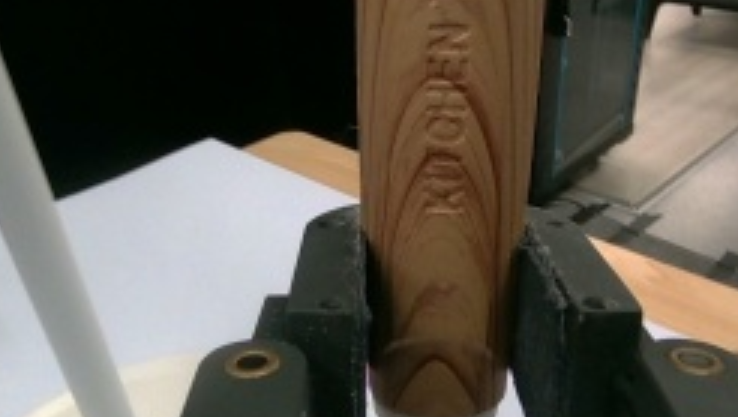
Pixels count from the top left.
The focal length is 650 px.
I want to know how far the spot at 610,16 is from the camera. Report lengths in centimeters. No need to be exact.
approx. 177 cm
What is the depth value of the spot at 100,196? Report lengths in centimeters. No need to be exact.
approx. 63 cm
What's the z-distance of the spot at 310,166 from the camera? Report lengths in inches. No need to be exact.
approx. 27 in
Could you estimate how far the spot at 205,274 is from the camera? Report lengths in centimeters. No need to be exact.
approx. 50 cm
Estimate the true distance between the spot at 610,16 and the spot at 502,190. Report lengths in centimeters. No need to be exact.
approx. 187 cm
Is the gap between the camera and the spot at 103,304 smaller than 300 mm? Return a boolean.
false
